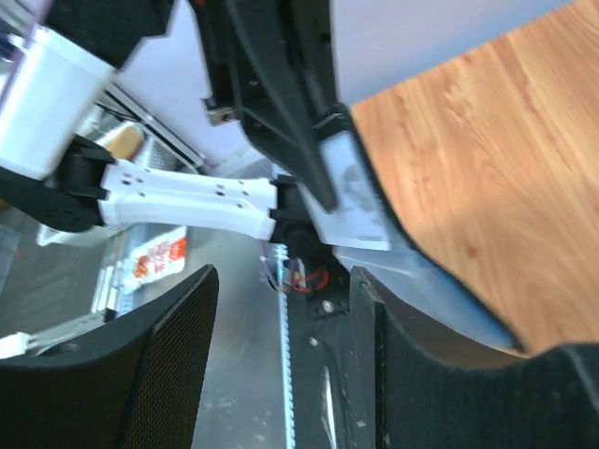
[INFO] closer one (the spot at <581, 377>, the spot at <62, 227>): the spot at <581, 377>
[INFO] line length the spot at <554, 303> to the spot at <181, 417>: 17 in
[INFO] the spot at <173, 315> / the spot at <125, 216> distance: 15 in
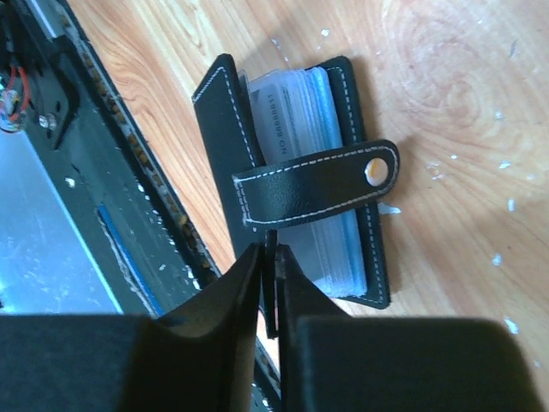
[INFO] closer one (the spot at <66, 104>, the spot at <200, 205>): the spot at <200, 205>
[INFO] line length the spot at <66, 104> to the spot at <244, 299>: 10 in
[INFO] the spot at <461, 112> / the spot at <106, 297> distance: 13 in
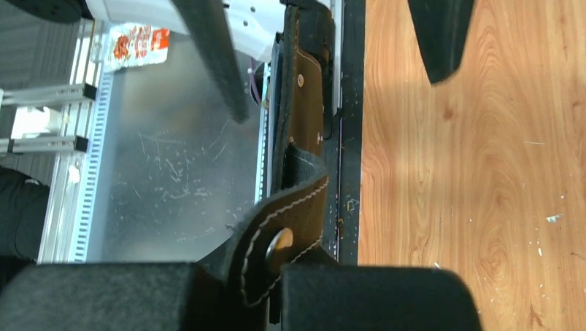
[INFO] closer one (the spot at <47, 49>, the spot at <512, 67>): the spot at <512, 67>
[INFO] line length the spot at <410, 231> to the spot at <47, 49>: 99 in
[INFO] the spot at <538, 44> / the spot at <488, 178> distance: 7 in
